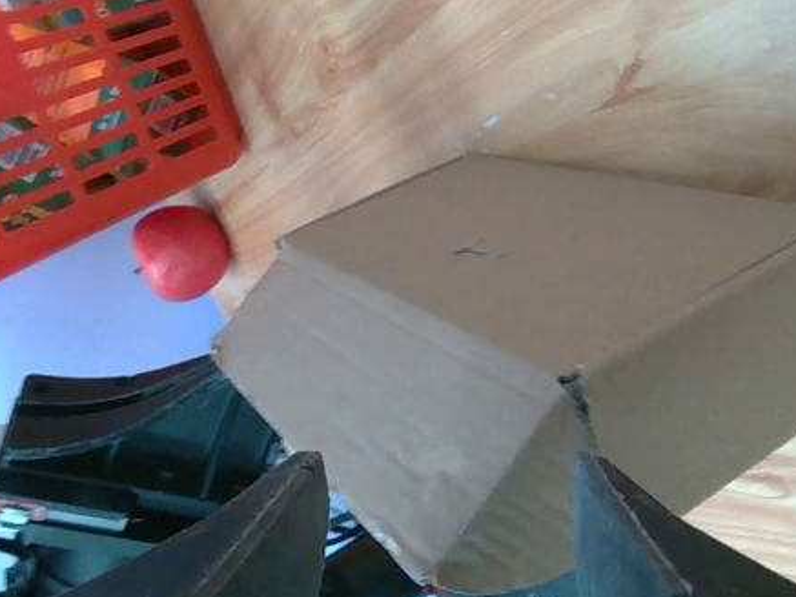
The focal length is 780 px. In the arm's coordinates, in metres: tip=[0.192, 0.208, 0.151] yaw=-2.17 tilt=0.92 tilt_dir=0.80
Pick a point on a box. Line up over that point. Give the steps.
Box: pixel (534, 313)
Where the gripper would land: (486, 427)
Error right in the image ≈ -0.018 m, ignoring height (the point only appears right of the landing spot because of the viewpoint)
Error up in the image ≈ 0.003 m
Image right, in the arm's axes = (cos(yaw), sin(yaw)) = (cos(-2.17), sin(-2.17)) = (-0.564, -0.826)
Image up, in the arm's axes = (-sin(yaw), cos(yaw)) = (0.826, -0.564)
Move = error right · image right + error up · image up = -0.018 · (-0.564, -0.826) + 0.003 · (0.826, -0.564) = (0.013, 0.013) m
Target = tip + move = (0.192, 0.208) + (0.013, 0.013) = (0.205, 0.221) m
Length of the move = √(0.013² + 0.013²) = 0.018 m
Lined up to begin with (within 0.02 m)? 0.018 < 0.02, so yes
